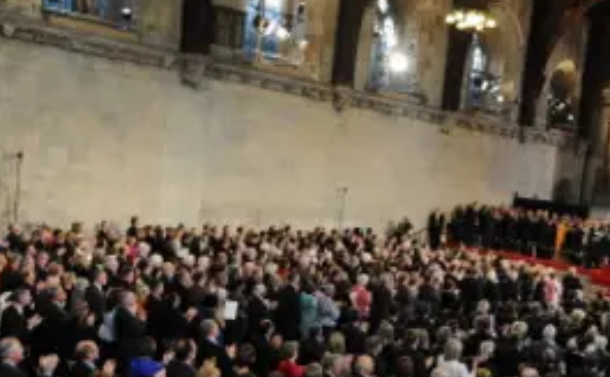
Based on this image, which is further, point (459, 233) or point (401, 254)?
point (459, 233)

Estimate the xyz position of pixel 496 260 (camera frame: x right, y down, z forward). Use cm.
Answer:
(457, 173, 1780)

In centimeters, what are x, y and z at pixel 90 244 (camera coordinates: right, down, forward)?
(-427, 119, 1603)

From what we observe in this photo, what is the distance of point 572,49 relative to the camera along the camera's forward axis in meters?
29.3

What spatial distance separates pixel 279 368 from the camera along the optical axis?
783cm

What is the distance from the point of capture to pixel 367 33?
2328 cm

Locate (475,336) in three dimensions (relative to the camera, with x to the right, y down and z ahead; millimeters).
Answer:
(2322, 2020, 10081)

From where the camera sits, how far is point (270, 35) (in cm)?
2133

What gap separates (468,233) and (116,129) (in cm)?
1206

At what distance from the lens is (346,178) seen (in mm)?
22751

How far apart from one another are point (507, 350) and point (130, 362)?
4.54m

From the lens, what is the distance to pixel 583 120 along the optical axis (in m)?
29.5

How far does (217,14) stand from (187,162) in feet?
11.9

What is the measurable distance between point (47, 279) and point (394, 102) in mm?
15499

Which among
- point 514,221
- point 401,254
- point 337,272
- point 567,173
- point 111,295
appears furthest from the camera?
point 567,173

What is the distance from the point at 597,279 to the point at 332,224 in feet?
25.0

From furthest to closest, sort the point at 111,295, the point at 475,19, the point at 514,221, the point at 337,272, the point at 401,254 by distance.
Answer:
the point at 514,221 → the point at 475,19 → the point at 401,254 → the point at 337,272 → the point at 111,295

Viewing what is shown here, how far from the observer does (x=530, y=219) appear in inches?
937

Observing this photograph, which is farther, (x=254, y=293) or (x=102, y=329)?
(x=254, y=293)

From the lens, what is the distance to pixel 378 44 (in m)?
24.6

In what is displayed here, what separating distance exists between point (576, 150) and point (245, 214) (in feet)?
50.5

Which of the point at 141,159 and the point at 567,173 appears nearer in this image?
the point at 141,159

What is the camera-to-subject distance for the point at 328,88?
2179 centimetres
